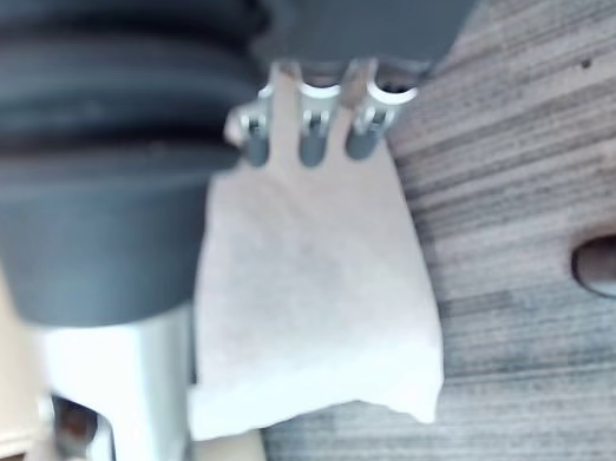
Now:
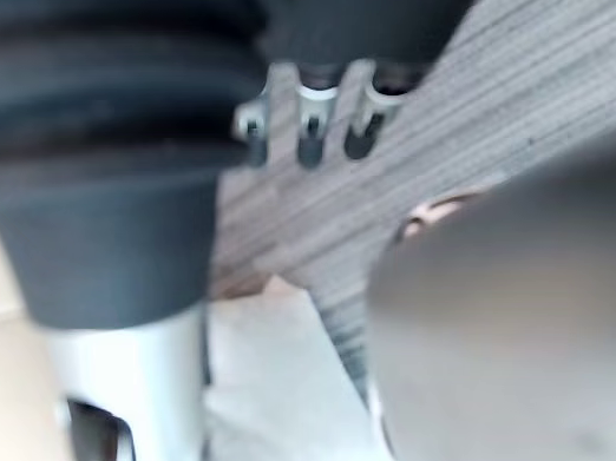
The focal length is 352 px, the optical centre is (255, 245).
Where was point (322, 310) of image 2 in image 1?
[395, 156]
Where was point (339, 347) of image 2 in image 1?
[407, 201]
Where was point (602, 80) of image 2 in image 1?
out of view
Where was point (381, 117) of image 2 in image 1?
on the gripper
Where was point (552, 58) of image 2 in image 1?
out of view
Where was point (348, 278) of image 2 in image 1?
[441, 117]
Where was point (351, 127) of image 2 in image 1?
on the gripper
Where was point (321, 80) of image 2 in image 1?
on the gripper
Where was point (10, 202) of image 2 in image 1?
on the gripper
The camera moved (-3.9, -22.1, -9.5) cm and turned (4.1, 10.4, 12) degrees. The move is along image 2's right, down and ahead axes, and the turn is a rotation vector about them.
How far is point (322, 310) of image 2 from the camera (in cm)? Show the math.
Same point in image 1: (395, 156)
Lens distortion: small
Without the rotation = (395, 156) rotated by (-4.1, -10.4, -12) degrees = (307, 167)
Parallax in y = 167 - 310 = -143 px
Pixels from centre = 167 - 245 = -78 px
Depth = (focal length * move down - pixels from centre * move ahead) / parallax = (352 * (-22.1) - (-78) * (-9.5)) / (-143) = (-7779.2 - 741) / (-143) = -8520.2 / (-143) = 59.6 cm
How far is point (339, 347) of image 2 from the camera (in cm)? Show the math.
Same point in image 1: (407, 201)
Lens distortion: small
Without the rotation = (407, 201) rotated by (-4.1, -10.4, -12) degrees = (327, 206)
Parallax in y = 206 - 347 = -141 px
Pixels from centre = 206 - 245 = -39 px
Depth = (focal length * move down - pixels from centre * move ahead) / parallax = (352 * (-22.1) - (-39) * (-9.5)) / (-141) = (-7779.2 - 370.5) / (-141) = -8149.7 / (-141) = 57.8 cm
